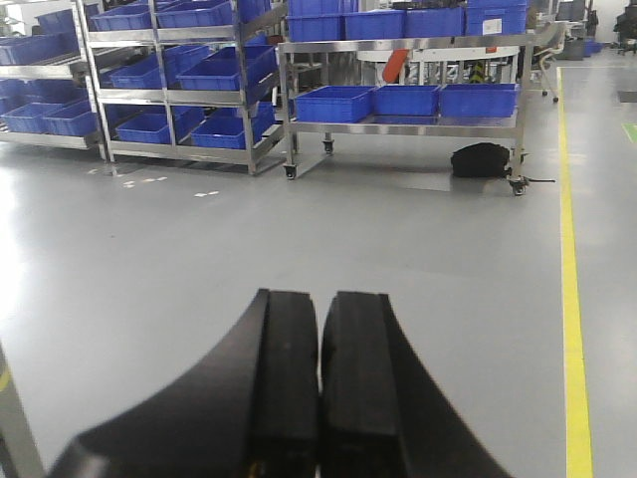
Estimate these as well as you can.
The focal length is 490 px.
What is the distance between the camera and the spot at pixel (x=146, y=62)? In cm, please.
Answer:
350.2 cm
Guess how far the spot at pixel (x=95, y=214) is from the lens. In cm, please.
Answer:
268.9 cm
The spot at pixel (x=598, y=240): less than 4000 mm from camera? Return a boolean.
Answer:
true
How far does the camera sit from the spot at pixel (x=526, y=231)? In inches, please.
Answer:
89.3 in
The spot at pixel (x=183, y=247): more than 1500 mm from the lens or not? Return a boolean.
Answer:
true
